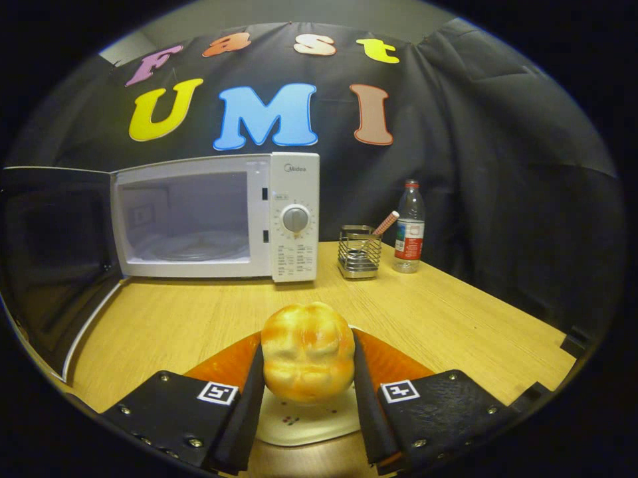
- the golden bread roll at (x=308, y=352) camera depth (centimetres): 10.2
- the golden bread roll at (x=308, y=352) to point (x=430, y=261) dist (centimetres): 73.3
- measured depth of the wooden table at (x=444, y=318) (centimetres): 26.5
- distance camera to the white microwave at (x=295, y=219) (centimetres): 33.7
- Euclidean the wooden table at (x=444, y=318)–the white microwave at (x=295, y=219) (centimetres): 29.2
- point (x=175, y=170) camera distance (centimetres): 29.7
